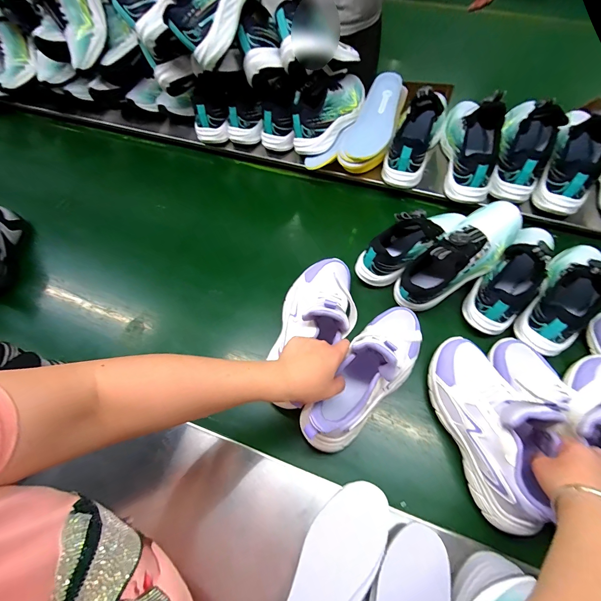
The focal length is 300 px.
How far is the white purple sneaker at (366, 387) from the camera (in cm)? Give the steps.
Edges: (416, 315), (306, 441)
Real span parallel to the image plane ≈ 23.7 cm
Apparent span = √((416 - 306)² + (441 - 315)²) = 167 px
Depth = focal length × real span / apparent span = 300 × 23.7 / 167 = 42.6 cm
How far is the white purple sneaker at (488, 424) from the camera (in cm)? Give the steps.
Edges: (453, 337), (537, 533)
Real span parallel to the image plane ≈ 26.8 cm
Apparent span = √((537 - 453)² + (533 - 337)²) = 213 px
Depth = focal length × real span / apparent span = 300 × 26.8 / 213 = 37.7 cm
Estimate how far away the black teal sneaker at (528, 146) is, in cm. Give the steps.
Edges: (545, 100), (498, 199)
Real span parallel to the image plane ≈ 21.0 cm
Apparent span = √((545 - 498)² + (199 - 100)²) = 110 px
Depth = focal length × real span / apparent span = 300 × 21.0 / 110 = 57.3 cm
